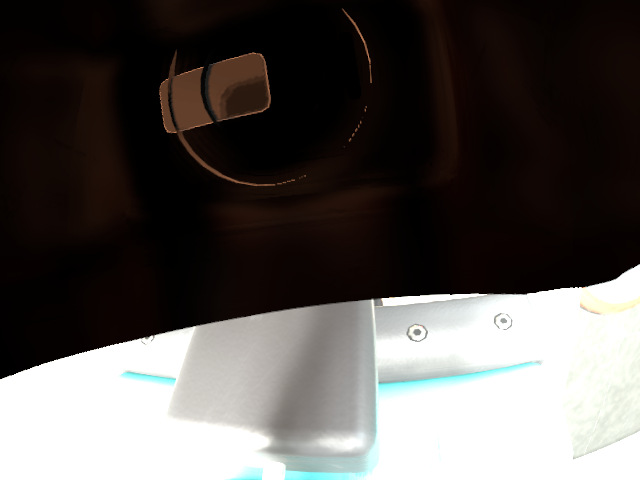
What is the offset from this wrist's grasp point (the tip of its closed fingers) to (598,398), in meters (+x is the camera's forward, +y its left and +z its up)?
(0.895, -1.396, -0.820)

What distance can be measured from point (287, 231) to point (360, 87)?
0.030 meters

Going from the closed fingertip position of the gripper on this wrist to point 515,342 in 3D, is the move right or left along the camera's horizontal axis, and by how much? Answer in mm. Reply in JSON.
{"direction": "right", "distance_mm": 36}

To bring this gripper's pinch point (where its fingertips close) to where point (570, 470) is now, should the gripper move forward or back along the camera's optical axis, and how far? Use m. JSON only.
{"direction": "forward", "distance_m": 0.901}

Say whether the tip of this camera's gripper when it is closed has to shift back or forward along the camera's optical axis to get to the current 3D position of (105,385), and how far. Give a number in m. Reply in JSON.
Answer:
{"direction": "forward", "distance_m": 0.068}

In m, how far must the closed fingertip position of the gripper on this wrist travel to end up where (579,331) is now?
1.471

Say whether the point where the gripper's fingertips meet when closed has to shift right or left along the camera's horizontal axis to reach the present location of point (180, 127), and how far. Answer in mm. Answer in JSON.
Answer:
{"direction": "left", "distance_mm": 36}

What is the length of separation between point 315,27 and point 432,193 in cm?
3.7

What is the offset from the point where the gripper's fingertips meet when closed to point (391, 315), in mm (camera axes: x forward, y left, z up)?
(-85, -10, -39)

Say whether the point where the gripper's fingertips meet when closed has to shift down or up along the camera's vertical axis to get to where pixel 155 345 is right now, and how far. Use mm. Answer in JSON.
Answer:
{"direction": "down", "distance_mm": 50}

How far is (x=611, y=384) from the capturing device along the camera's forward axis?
1.032 meters

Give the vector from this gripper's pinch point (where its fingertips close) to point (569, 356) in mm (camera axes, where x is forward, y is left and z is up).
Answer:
(156, -319, -173)

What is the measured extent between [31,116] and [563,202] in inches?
2.80

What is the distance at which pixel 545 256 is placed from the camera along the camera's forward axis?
1.9cm

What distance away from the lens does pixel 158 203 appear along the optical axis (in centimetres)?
6.5

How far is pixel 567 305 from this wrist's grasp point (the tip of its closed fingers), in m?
0.344

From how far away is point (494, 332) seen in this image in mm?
63

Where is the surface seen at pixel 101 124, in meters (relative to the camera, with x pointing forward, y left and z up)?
(0.053, 0.045, 0.024)

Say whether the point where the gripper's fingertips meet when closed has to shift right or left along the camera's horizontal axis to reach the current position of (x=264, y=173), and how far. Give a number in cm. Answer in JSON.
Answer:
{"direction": "left", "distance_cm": 1.8}

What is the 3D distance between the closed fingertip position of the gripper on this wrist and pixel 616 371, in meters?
1.826
